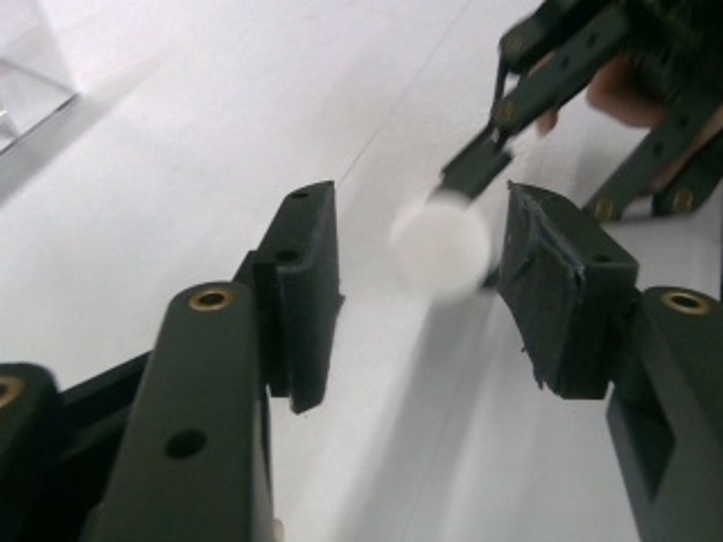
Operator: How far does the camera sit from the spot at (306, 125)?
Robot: roughly 27.4 centimeters
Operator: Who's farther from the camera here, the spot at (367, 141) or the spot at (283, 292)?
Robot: the spot at (367, 141)
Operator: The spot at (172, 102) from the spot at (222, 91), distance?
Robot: roughly 2.8 centimeters
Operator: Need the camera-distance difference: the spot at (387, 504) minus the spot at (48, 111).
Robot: roughly -8.1 centimeters
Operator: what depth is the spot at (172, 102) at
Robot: roughly 27.2 centimeters
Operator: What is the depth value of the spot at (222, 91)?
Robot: roughly 28.1 centimeters
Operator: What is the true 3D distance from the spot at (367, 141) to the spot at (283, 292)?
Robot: roughly 20.5 centimeters
